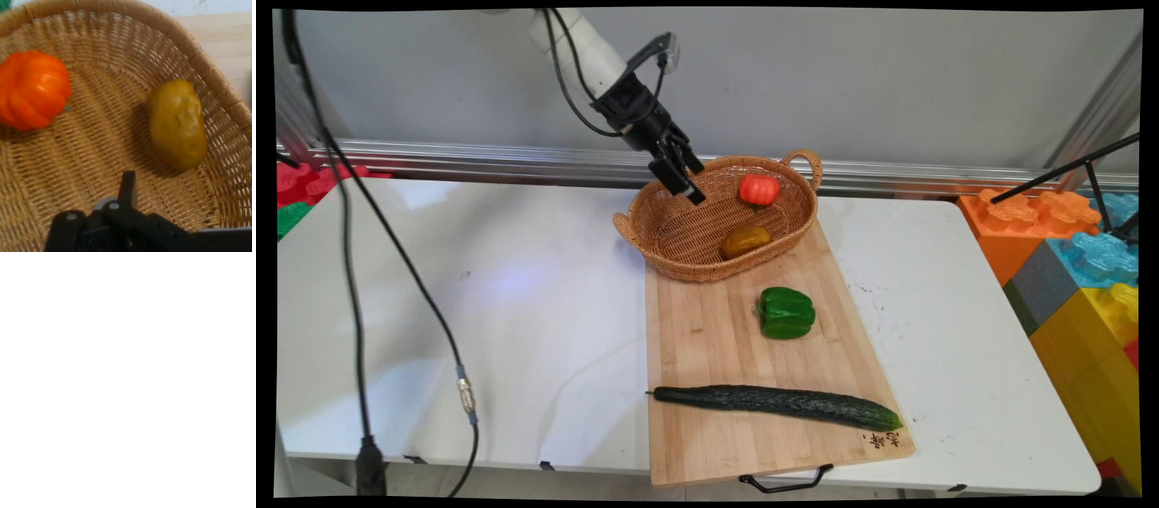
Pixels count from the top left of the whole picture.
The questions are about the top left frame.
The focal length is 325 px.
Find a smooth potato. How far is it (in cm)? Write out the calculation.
Position in the image: (178, 125)
Edges: (170, 80), (183, 170)
Span in the image = √((183 − 170)² + (170 − 80)²) = 91 px
Real span ≈ 9.3 cm
Depth = focal length × real span ÷ span in the image = 325 × 9.3 ÷ 91 = 33.2 cm
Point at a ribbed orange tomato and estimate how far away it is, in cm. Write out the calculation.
Position in the image: (26, 89)
Edges: (12, 127), (44, 53)
Span in the image = √((44 − 12)² + (127 − 53)²) = 81 px
Real span ≈ 8.0 cm
Depth = focal length × real span ÷ span in the image = 325 × 8.0 ÷ 81 = 32.1 cm
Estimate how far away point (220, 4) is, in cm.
45.8
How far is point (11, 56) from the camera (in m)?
0.334
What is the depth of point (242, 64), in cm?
41.8
